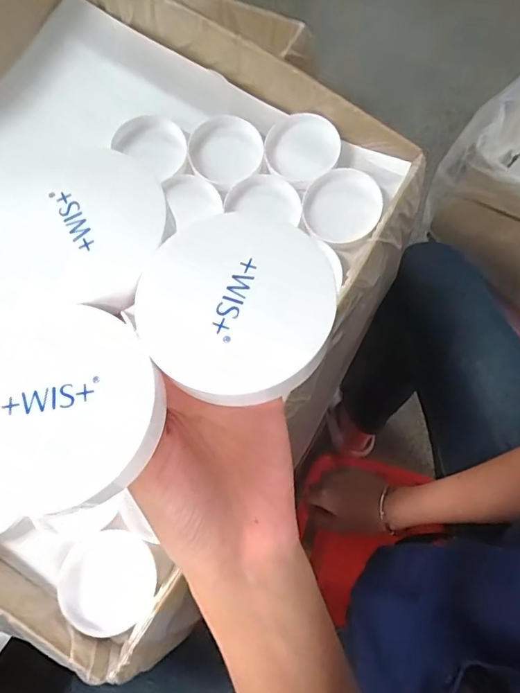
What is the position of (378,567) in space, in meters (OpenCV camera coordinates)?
(0.128, 0.240, 0.496)

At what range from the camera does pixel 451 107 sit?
1.34 m

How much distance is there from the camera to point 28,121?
1.573 feet

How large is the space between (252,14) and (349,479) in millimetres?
1139

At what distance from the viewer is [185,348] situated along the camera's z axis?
6.69 inches

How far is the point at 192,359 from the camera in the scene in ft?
0.55

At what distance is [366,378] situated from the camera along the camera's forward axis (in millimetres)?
871

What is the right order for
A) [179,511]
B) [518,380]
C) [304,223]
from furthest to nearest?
[518,380] > [304,223] > [179,511]

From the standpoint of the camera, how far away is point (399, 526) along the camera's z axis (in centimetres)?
54.0

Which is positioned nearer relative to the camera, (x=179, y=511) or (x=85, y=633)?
(x=179, y=511)

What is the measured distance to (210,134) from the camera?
480mm

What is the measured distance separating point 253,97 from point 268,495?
45.5cm

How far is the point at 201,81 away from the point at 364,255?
0.937 feet

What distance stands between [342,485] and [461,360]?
0.21m

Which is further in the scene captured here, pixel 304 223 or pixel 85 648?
pixel 304 223

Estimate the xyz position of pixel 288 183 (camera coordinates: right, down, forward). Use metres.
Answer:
(0.029, -0.167, 0.468)

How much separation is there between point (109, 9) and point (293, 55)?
26.16 inches

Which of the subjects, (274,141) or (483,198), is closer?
(274,141)

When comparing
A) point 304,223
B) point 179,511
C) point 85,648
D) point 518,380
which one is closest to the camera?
point 179,511

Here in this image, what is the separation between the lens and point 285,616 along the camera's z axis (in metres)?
0.20

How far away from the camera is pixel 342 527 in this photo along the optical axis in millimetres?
577

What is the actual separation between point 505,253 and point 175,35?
0.57 metres

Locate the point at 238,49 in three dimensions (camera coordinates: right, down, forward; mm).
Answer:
(-22, -305, 470)
